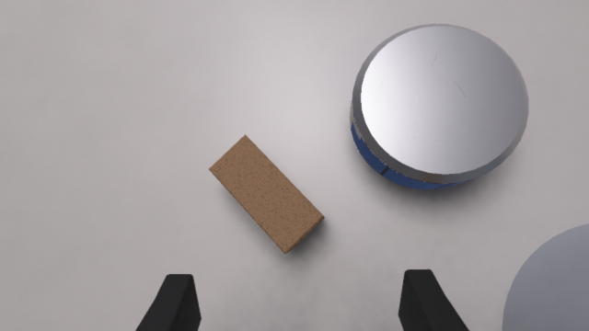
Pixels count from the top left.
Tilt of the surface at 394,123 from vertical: 90 degrees
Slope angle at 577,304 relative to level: 89 degrees
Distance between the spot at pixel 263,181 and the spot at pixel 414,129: 8 centimeters
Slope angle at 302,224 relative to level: 0 degrees
